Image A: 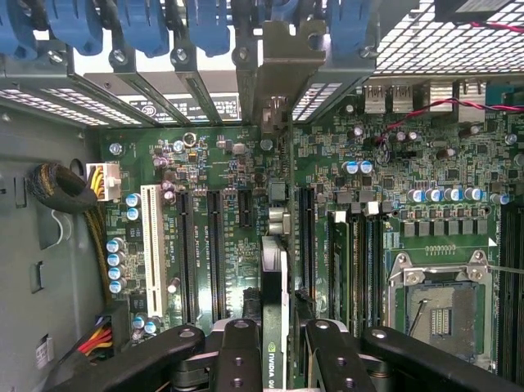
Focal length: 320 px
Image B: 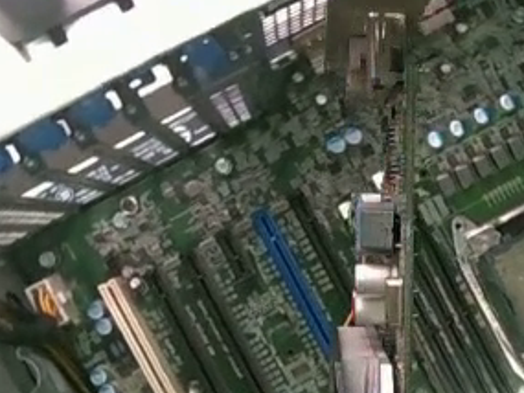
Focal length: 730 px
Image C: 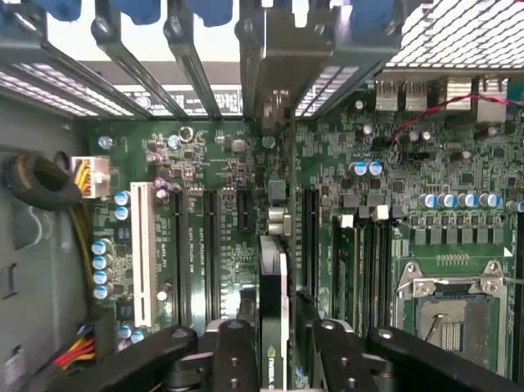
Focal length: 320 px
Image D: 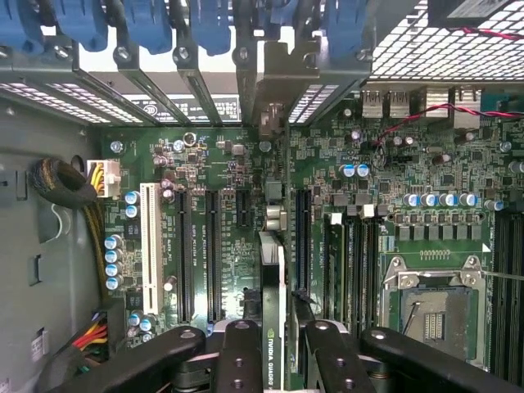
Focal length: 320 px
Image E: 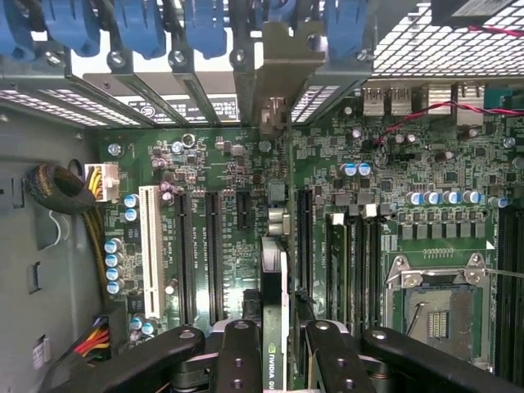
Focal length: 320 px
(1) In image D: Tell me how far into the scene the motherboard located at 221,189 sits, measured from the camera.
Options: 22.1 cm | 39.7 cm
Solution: 22.1 cm
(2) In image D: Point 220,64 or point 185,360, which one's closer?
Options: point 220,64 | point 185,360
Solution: point 185,360
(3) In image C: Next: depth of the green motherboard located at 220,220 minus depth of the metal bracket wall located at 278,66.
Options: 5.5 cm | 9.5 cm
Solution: 9.5 cm
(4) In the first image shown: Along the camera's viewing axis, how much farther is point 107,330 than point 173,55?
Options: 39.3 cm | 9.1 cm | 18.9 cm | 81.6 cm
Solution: 9.1 cm
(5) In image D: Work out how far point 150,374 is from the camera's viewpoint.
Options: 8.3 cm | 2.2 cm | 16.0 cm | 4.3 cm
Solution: 8.3 cm
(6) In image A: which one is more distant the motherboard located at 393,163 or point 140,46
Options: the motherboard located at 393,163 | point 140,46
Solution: the motherboard located at 393,163
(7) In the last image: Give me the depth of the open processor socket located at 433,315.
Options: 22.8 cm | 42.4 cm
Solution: 22.8 cm
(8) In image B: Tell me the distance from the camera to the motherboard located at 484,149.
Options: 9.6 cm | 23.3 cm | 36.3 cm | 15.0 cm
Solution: 36.3 cm
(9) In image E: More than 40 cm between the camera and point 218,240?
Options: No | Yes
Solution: No
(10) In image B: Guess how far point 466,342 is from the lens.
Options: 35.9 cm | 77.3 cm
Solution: 35.9 cm
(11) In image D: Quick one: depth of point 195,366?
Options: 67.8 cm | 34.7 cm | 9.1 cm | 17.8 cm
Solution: 9.1 cm
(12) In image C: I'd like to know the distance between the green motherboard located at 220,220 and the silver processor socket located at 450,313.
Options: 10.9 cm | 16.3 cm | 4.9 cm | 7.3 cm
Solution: 16.3 cm
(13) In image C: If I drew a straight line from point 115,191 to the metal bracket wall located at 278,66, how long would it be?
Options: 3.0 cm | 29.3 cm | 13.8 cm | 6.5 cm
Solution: 13.8 cm
